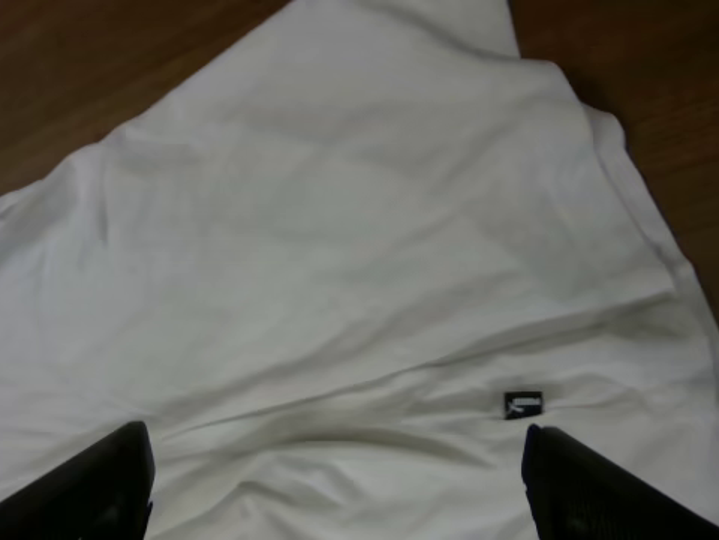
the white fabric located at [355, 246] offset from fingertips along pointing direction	0.158 m
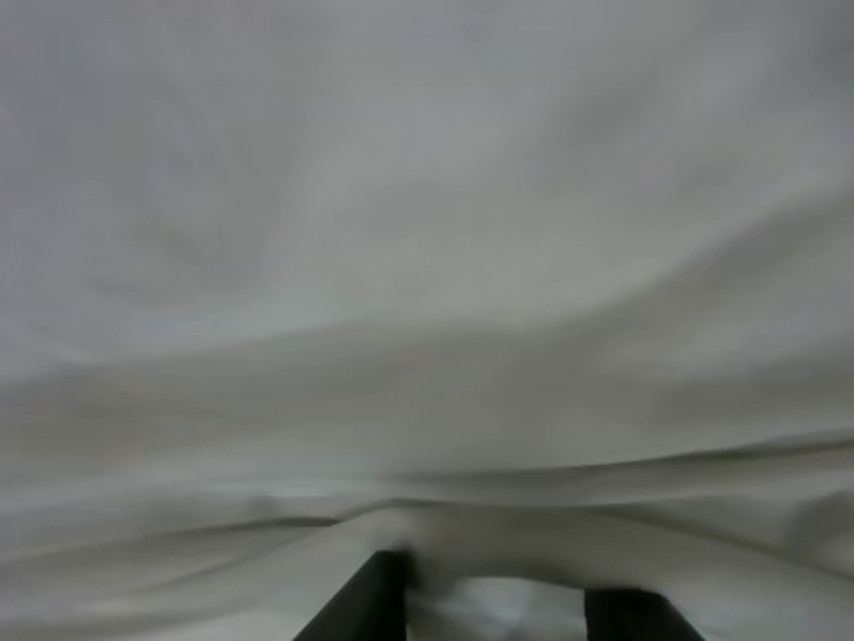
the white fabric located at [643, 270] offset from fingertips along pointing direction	0.010 m
